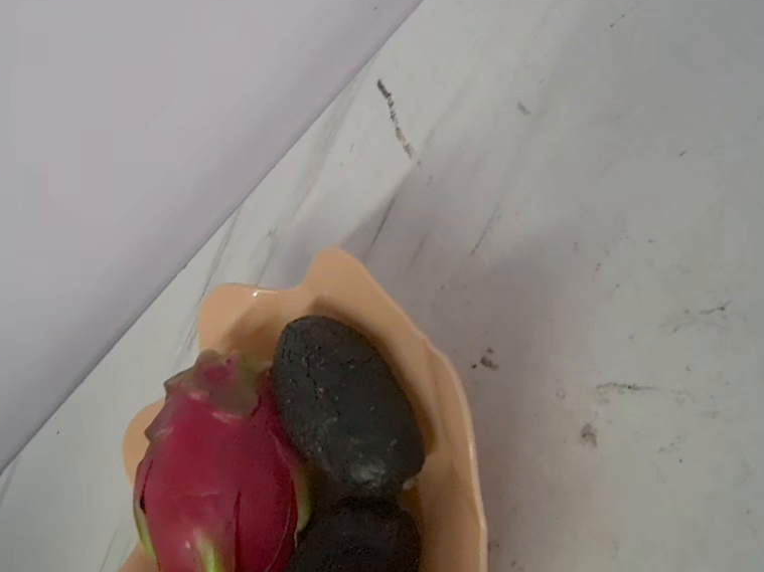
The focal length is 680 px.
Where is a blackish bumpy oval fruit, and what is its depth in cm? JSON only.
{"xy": [349, 422], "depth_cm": 28.2}
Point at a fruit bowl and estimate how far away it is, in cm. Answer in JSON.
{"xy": [242, 314], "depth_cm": 37.7}
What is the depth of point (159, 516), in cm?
31.7
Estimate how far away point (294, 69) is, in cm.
49.3
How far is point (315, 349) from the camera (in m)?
0.304
